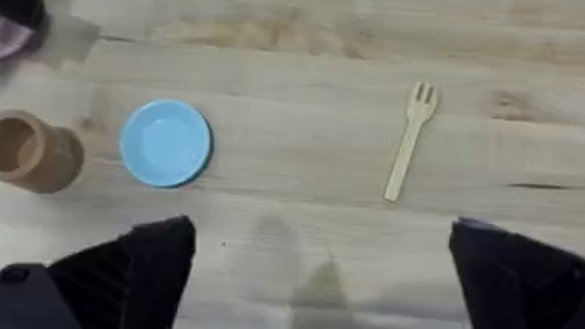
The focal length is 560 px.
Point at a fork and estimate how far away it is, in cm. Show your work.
Position in the image: (408, 141)
Edge pixels: (398, 198), (427, 83)
Apparent span = √((427 − 398)² + (198 − 83)²) = 119 px
True span ≈ 10.8 cm
Distance from the camera = focal length × true span ÷ apparent span = 560 × 10.8 ÷ 119 = 50.8 cm
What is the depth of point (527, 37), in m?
0.514
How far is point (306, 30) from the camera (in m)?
0.521
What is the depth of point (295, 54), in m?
0.516
